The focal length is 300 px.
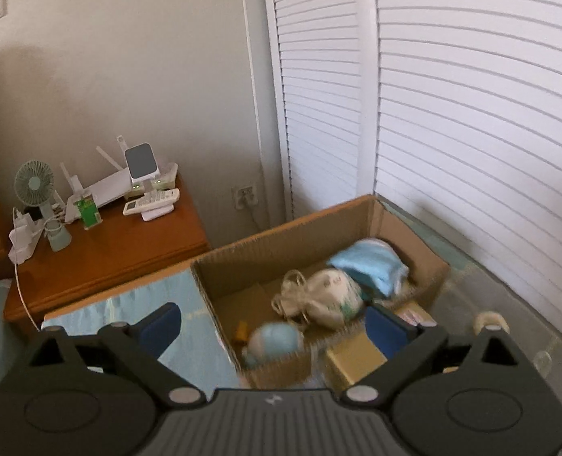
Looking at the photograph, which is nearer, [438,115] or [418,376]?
[418,376]

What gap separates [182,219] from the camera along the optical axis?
596 millimetres

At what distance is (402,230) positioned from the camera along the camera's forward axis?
31.6cm

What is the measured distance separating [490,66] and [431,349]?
0.334 m

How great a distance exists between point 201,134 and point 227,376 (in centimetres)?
72.9

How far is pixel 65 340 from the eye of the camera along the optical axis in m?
0.072

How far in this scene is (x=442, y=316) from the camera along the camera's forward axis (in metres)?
0.282

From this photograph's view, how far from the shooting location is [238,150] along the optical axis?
908mm

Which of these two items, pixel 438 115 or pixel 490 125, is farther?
pixel 438 115

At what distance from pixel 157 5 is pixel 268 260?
2.440ft

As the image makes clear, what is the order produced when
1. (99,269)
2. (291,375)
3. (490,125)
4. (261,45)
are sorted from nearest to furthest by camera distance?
(291,375)
(490,125)
(99,269)
(261,45)

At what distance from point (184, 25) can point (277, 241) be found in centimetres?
69.7

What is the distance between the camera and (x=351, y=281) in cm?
29.3

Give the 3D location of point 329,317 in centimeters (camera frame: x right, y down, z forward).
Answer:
(4.5, 8.4, 27.2)

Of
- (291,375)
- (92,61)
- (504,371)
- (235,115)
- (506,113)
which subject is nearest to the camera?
(504,371)

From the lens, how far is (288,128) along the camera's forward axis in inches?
33.28

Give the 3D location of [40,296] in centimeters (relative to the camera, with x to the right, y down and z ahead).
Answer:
(-45.6, 12.7, 42.7)

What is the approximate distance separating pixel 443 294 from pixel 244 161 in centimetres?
75.8

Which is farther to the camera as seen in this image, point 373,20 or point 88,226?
point 88,226

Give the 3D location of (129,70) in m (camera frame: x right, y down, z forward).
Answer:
(-0.395, -0.421, 0.645)

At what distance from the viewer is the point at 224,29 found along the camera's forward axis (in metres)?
0.699

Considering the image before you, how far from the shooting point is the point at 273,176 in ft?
3.245

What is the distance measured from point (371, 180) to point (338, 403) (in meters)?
0.507
